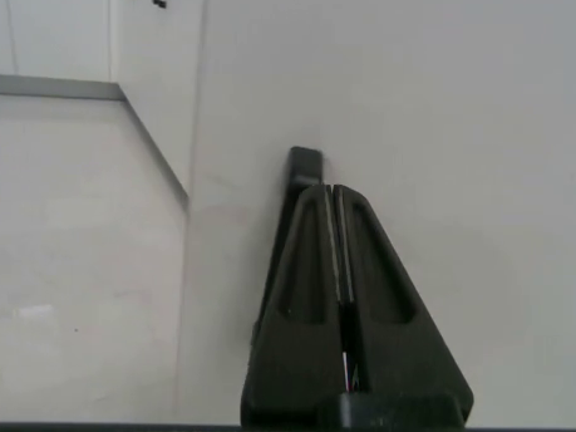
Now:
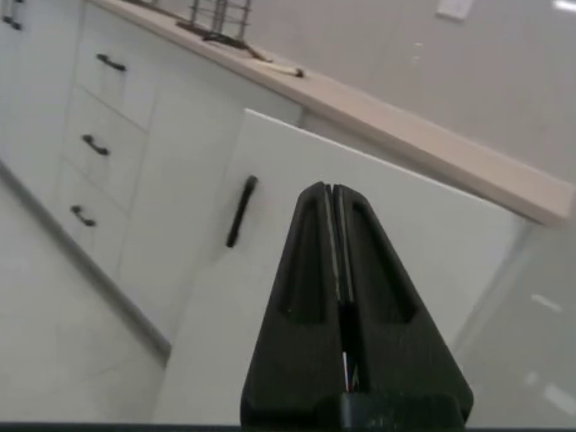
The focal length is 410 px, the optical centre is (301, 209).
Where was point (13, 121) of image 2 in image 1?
[161, 102]
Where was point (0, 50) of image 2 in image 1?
[153, 34]
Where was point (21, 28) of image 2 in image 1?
[166, 5]
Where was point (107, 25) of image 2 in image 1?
out of view
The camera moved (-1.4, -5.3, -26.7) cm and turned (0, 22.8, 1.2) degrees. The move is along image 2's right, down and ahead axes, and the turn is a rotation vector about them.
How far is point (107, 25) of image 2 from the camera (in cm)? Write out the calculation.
Same point in image 1: out of view, so can't triangulate
Depth by eye ≈ 101.7 cm
